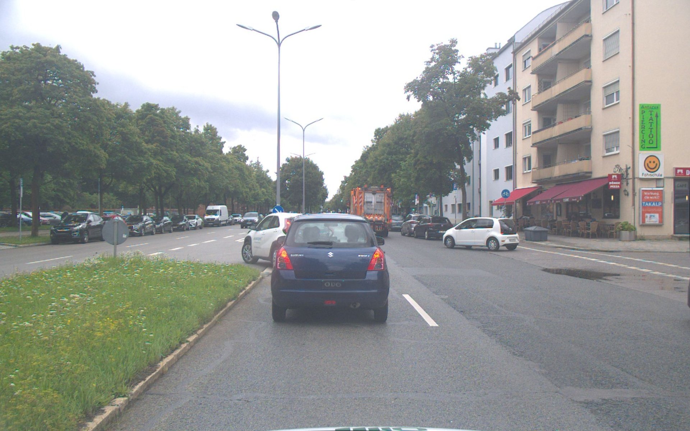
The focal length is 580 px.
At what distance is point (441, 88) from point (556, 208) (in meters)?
13.8

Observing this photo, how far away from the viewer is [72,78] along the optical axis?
33.6 m

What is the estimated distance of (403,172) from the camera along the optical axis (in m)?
56.2

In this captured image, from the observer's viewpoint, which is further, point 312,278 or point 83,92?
point 83,92

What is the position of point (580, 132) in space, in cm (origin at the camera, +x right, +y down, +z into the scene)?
(1498, -492, 3777)

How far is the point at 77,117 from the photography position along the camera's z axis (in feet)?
111

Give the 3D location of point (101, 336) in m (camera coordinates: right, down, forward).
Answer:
(-2.46, 1.17, 5.74)

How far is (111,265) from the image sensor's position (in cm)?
1298

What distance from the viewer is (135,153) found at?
4352 cm

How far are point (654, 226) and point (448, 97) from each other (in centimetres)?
1343

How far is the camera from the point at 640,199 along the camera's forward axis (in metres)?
31.2

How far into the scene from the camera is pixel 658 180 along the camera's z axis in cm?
3130

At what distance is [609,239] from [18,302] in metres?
30.2

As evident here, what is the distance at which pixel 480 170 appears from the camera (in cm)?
6321

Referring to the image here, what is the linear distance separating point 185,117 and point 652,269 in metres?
52.2

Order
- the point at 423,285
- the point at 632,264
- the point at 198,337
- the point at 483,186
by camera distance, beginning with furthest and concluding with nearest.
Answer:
the point at 483,186 → the point at 632,264 → the point at 423,285 → the point at 198,337

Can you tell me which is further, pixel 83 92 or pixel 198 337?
pixel 83 92

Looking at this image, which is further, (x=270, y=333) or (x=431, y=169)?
(x=431, y=169)

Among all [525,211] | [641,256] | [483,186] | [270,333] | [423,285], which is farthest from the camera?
[483,186]

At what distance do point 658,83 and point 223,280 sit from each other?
96.4 feet

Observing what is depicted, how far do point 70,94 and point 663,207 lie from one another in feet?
116

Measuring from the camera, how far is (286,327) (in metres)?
7.76

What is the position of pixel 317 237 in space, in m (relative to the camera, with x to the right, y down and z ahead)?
(-0.52, 0.39, 9.08)
